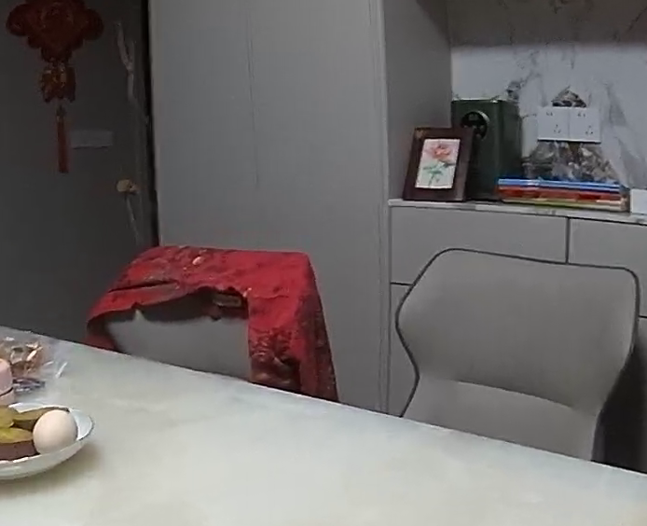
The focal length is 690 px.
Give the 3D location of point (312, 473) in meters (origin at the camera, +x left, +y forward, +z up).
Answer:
(0.008, 0.639, -0.197)

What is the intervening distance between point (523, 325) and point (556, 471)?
61.6cm

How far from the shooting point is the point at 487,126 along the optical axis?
1654 mm

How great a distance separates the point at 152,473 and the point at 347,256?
1.088m

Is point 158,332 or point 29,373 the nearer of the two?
point 29,373

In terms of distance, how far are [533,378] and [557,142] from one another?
0.739 m

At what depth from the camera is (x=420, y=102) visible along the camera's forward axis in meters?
1.706

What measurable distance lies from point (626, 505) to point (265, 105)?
1425 mm

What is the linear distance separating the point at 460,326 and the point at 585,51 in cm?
85.7

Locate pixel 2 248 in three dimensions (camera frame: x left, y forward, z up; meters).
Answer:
(1.480, 3.017, 0.106)

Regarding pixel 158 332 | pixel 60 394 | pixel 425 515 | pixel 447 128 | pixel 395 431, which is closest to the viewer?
pixel 425 515

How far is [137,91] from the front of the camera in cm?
354.9

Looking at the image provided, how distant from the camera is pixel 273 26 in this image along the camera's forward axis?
68.38 inches

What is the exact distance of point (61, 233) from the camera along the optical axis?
3.247m

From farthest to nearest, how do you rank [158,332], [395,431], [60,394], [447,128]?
[447,128] → [158,332] → [60,394] → [395,431]

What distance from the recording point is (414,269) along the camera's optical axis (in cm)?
158.2

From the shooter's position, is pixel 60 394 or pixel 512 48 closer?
pixel 60 394

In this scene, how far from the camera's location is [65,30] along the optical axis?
3.201 metres

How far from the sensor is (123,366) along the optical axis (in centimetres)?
101.1

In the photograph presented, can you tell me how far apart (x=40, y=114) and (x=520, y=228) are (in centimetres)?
253.6

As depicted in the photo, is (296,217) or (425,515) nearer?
(425,515)

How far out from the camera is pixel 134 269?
1.476m

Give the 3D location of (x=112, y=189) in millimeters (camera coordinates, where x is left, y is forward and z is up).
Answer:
(1068, 3472, 397)
